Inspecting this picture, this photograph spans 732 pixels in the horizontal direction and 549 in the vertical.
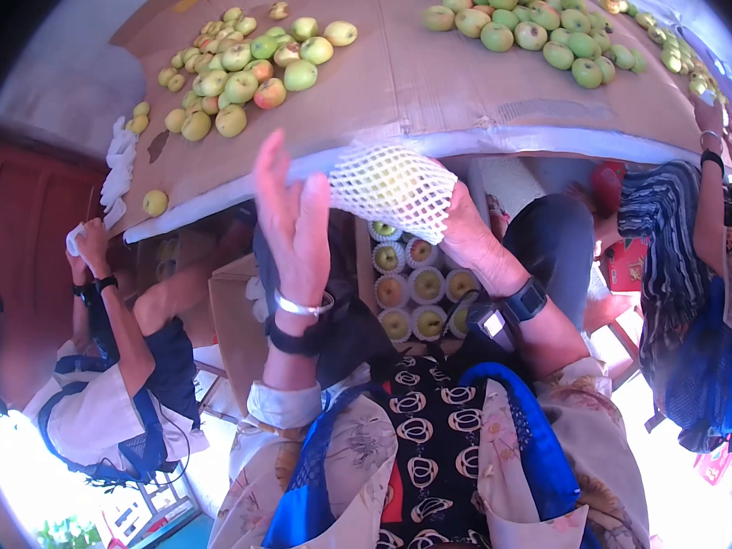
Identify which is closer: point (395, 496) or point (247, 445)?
point (395, 496)

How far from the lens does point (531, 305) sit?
25.0cm

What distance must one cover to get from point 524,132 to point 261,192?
37.2cm

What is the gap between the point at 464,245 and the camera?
248 mm

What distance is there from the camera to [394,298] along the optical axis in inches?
24.83

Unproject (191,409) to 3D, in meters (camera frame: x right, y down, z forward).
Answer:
(-0.526, 0.391, 0.646)

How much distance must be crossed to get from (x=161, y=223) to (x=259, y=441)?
21.23 inches

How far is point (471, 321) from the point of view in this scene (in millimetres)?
266

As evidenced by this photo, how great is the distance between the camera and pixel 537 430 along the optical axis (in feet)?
0.518

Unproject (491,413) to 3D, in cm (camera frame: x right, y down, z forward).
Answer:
(11.5, 13.0, 22.0)

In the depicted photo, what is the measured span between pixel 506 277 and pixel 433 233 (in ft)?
0.320

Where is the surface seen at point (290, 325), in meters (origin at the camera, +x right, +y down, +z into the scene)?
(-0.066, 0.044, 0.239)

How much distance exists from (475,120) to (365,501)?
1.529 ft

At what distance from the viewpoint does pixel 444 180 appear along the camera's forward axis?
22.3 centimetres

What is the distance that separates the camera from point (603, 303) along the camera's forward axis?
615 mm

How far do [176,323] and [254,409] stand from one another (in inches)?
18.88

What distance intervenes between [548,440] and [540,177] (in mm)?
794

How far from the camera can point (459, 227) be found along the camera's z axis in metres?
0.237

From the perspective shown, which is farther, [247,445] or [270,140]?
[247,445]

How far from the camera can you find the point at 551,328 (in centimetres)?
25.0
